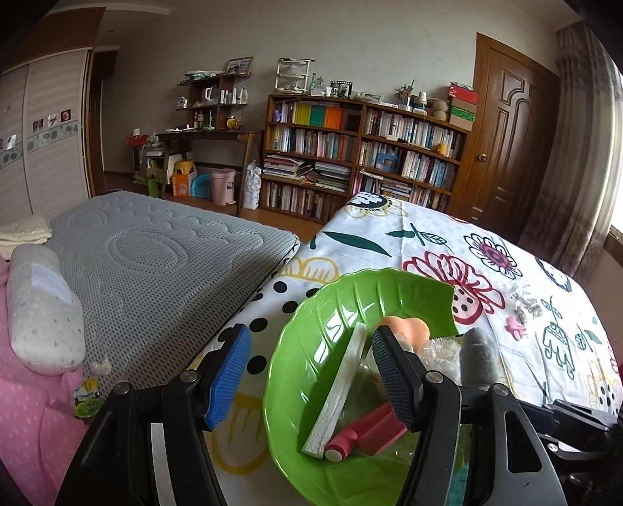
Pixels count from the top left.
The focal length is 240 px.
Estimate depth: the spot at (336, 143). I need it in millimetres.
about 1814 mm
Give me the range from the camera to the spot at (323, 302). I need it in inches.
about 8.5 in
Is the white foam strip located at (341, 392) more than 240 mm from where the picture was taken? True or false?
false
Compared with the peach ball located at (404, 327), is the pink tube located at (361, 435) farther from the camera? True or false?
false
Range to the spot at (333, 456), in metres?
about 0.113 m
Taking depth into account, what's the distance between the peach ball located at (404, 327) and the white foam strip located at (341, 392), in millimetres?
about 81 mm
